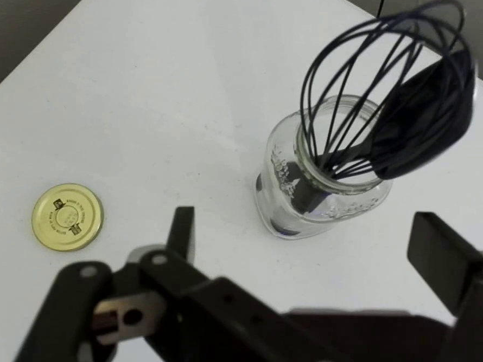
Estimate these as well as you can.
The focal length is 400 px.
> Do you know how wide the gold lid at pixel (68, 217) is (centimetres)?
6.6 centimetres
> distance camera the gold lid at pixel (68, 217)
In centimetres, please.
37.5 centimetres
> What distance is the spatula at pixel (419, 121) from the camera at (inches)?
8.5 inches
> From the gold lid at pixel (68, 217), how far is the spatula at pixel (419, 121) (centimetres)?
30.9 centimetres
